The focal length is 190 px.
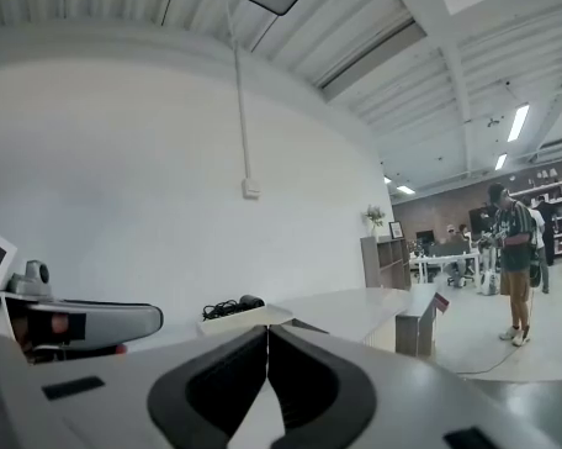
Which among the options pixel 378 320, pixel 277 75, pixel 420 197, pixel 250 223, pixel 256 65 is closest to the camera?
pixel 378 320

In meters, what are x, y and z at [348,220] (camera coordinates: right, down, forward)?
(0.532, -0.036, 1.444)

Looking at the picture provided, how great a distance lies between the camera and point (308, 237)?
1.13 metres

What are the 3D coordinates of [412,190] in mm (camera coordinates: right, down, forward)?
(3603, -943, 4577)

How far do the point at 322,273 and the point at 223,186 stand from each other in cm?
78.1

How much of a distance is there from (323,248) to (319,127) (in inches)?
39.77

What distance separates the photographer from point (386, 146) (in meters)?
2.94

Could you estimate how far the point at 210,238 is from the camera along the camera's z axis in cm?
76.2

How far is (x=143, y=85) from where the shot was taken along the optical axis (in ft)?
2.18

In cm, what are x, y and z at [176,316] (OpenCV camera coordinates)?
(-40.2, 35.9, 61.3)

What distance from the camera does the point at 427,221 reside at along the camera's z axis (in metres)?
4.70

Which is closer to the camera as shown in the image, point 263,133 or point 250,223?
point 250,223

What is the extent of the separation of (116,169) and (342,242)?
1383mm

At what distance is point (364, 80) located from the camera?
1400 millimetres

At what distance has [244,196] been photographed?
90.5cm

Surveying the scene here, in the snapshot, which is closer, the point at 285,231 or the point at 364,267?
the point at 285,231

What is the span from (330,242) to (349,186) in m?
0.59

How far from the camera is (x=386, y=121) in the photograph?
2286 millimetres

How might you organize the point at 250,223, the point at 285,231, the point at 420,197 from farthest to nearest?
the point at 420,197, the point at 285,231, the point at 250,223

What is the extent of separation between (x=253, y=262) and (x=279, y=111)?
1033mm

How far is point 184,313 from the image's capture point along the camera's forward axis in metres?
0.63

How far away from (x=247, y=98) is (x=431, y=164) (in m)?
4.61

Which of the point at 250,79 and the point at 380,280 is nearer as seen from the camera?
the point at 250,79
